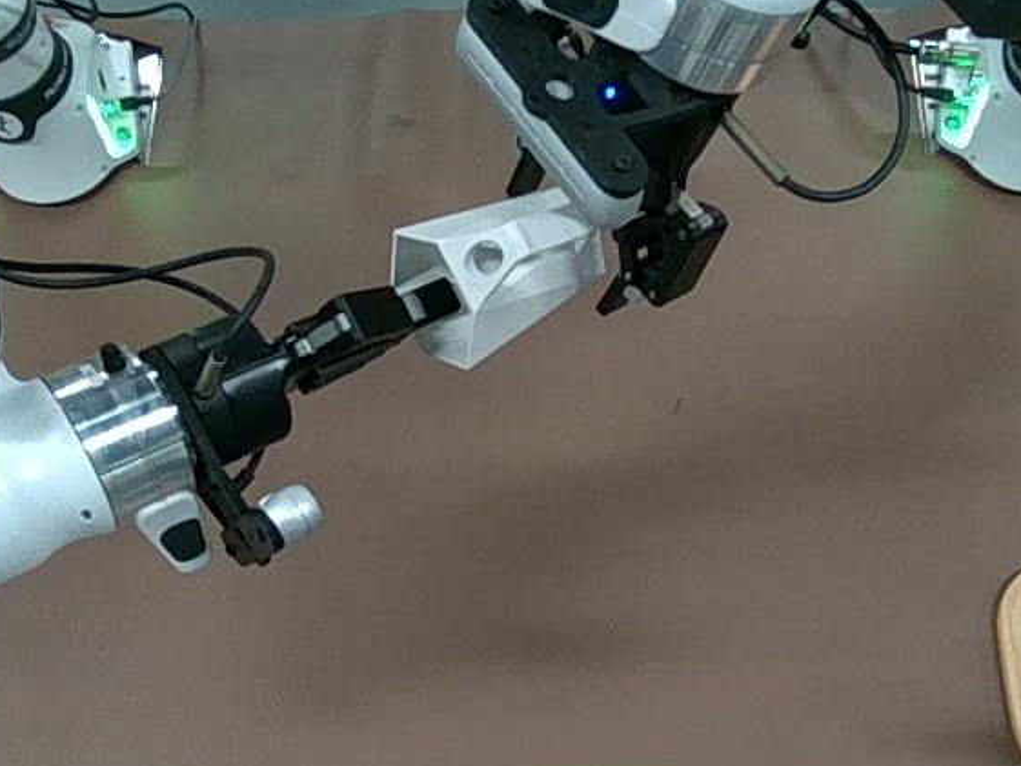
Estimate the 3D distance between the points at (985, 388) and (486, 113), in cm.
61.5
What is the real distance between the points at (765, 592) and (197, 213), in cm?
73.8
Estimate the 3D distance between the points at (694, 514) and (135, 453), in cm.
66.8
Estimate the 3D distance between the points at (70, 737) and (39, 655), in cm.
8.9
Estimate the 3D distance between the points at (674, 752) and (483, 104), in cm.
75.1
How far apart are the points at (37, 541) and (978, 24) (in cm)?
49.8
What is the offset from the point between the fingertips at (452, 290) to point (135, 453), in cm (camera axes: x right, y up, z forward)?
-15.1, -11.0, -11.9
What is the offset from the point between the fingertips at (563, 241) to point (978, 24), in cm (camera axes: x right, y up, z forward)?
17.5, 4.1, -19.5
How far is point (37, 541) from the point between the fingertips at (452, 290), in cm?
28.1
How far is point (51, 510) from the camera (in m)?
0.587
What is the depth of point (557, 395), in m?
1.210
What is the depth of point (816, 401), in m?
1.200
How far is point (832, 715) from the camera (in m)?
1.083
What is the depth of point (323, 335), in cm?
63.6
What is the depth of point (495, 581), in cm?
114.1
